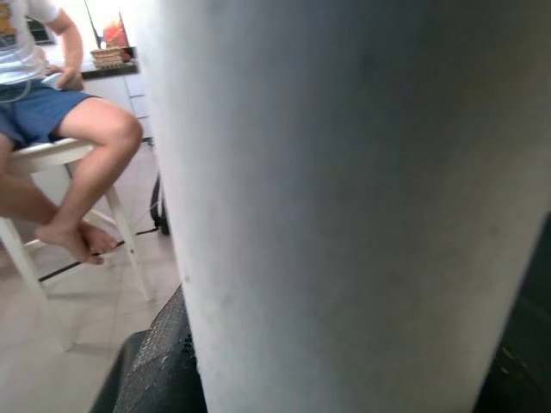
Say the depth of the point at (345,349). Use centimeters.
5.5
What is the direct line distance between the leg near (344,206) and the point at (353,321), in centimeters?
1.9
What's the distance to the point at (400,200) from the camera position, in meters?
0.046
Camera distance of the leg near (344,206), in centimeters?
4.6
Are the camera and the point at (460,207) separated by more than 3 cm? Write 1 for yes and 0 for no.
1
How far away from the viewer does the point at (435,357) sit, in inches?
2.2
